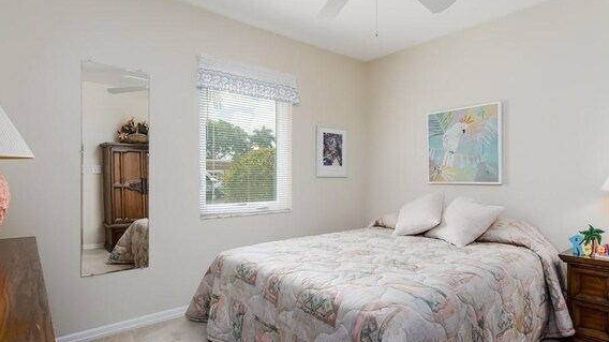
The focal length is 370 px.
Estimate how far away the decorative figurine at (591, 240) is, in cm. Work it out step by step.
Edge pixels: (591, 224), (591, 256)
Actual span ≈ 21.9 cm
Span in the image = 256 - 224 = 32 px
Depth = focal length * actual span / span in the image = 370 * 21.9 / 32 = 253.2 cm
